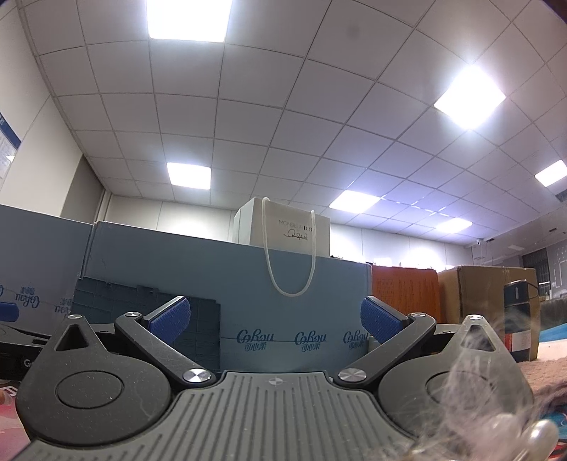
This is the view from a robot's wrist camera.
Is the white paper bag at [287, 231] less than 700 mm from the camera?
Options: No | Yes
Yes
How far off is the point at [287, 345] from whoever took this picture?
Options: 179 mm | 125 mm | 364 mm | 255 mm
364 mm
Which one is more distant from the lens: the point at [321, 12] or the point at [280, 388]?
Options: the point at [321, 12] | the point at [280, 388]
the point at [321, 12]
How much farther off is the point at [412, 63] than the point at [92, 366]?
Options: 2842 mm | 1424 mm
1424 mm
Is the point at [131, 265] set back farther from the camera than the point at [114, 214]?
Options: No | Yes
No
